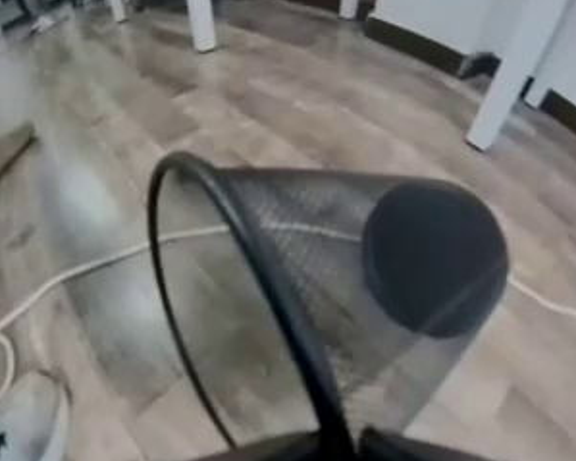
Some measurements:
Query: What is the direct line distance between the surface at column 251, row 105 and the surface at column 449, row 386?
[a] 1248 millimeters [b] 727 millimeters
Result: [b] 727 millimeters
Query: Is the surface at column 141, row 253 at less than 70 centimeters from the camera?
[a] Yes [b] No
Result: [a] Yes
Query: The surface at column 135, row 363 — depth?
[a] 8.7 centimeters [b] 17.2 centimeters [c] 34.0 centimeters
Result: [c] 34.0 centimeters
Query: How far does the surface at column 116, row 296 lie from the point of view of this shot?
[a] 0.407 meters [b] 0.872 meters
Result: [a] 0.407 meters
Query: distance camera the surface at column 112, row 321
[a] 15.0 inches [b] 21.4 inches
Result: [a] 15.0 inches
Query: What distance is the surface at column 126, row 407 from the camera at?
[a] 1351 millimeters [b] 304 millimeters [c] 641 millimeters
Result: [b] 304 millimeters
